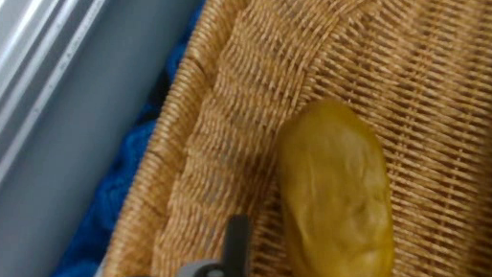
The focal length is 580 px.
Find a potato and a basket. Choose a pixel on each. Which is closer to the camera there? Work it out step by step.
Potato: pixel (332, 171), depth ≈ 24.7 cm
Basket: pixel (391, 8), depth ≈ 32.3 cm
Depths: 24.7 < 32.3
Closer to the camera: potato
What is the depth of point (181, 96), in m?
0.25
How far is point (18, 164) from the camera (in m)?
0.47
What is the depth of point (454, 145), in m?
0.30
